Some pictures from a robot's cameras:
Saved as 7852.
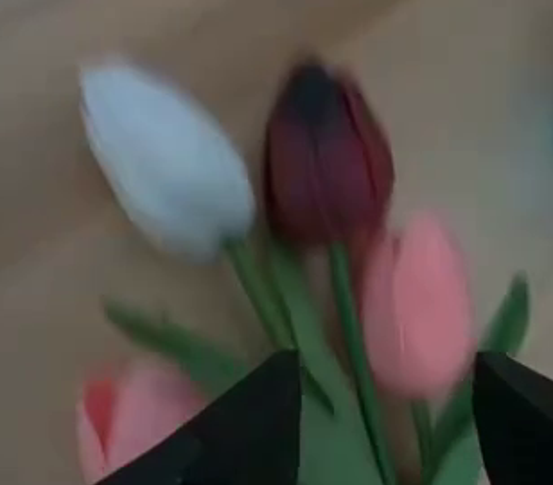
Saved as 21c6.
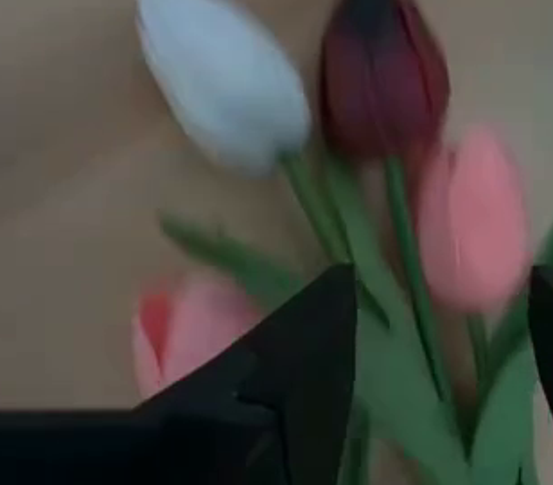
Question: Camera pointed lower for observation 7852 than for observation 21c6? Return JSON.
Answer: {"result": "no"}

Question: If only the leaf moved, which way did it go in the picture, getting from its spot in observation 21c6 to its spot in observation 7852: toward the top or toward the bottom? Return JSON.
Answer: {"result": "toward the bottom"}

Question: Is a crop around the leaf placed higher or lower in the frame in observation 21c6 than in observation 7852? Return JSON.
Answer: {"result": "higher"}

